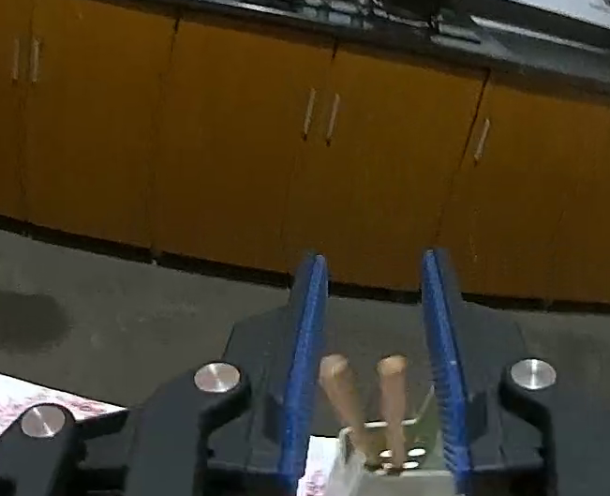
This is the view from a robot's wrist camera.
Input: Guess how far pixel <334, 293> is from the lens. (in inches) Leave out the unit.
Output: 65.5
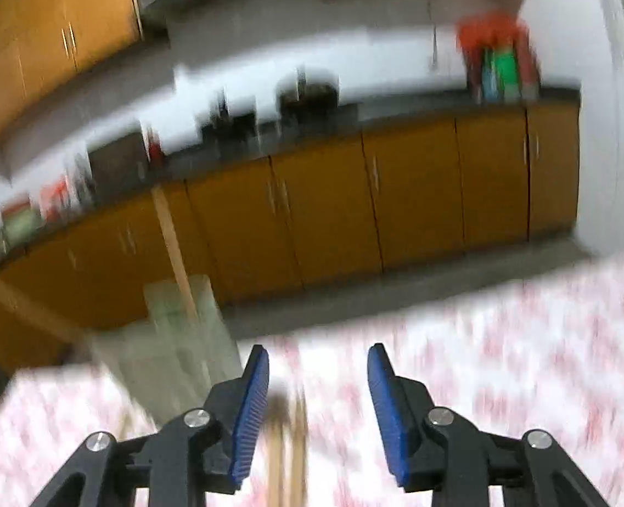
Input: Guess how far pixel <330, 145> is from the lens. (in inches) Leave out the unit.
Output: 51.0
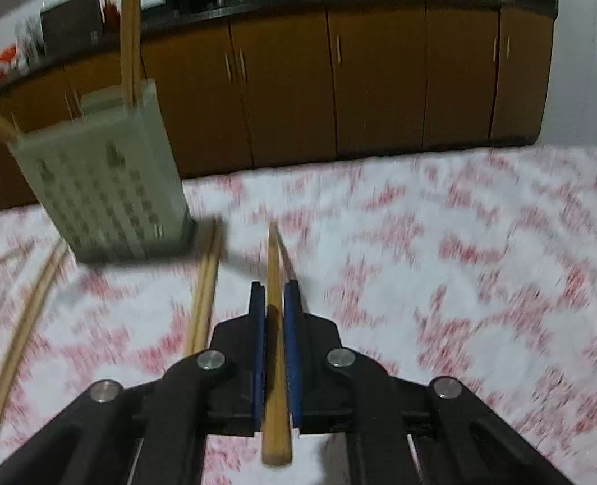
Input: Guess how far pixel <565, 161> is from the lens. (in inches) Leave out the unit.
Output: 14.4
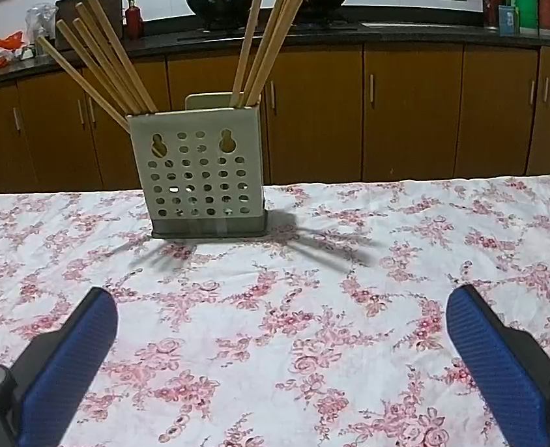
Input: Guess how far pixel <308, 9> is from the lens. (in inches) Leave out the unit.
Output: 58.8
